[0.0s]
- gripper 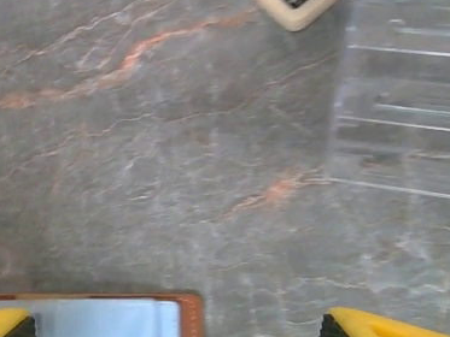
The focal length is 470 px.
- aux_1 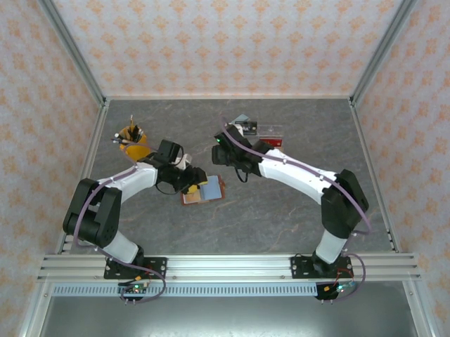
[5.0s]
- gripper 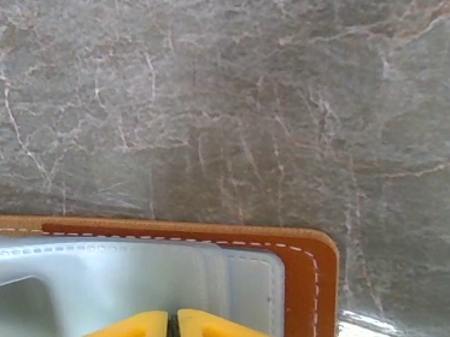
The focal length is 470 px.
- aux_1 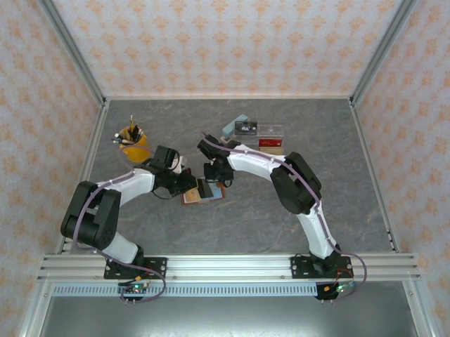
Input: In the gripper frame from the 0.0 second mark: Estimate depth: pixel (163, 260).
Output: It's roughly 24.4 centimeters from the lens.
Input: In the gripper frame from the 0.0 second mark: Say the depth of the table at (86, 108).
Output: Around 26.6 centimeters.
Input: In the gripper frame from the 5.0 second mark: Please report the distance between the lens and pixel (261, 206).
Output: The depth is 9.0 centimeters.
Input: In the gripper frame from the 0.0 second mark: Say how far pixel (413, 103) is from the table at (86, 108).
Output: My estimate is 17.5 centimeters.
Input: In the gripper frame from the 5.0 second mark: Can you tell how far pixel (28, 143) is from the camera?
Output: It's about 9.3 centimeters away.
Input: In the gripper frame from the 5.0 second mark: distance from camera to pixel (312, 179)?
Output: Estimated at 8.7 centimeters.
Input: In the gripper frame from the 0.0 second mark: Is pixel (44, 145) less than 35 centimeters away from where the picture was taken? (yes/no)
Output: yes
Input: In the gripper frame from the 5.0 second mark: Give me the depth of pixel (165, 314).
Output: Somewhere near 8.5 centimeters.
